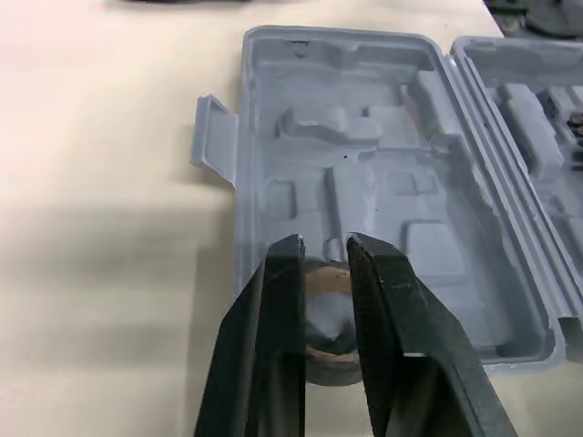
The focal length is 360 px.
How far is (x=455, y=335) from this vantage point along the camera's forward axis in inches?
2.39

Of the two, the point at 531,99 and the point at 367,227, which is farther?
the point at 531,99

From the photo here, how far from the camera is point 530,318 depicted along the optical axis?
13.9 centimetres

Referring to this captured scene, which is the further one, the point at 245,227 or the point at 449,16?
the point at 449,16

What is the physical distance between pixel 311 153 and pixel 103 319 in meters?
0.117

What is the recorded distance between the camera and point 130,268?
14.7 centimetres

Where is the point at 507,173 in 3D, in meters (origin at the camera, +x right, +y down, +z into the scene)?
(0.105, -0.022, 0.174)

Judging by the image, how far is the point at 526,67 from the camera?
228 mm

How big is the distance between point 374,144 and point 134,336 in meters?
0.142

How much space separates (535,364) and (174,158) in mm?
172

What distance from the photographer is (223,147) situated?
0.155 metres

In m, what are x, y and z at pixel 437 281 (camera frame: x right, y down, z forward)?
(0.061, 0.027, 0.150)

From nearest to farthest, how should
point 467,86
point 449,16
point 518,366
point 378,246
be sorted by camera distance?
point 378,246, point 518,366, point 467,86, point 449,16

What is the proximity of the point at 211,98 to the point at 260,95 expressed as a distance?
0.048 metres

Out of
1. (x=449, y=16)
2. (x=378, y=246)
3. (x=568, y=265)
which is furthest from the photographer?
(x=449, y=16)

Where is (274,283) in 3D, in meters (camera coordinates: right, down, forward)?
(-0.003, 0.013, 0.071)

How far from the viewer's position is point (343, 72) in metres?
0.220

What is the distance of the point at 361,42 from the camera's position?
21.9 centimetres

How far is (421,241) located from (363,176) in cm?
4.1

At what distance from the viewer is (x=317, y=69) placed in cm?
21.8

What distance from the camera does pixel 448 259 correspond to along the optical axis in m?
0.156

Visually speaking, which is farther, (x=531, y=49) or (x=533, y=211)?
(x=531, y=49)

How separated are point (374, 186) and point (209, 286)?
0.088 meters
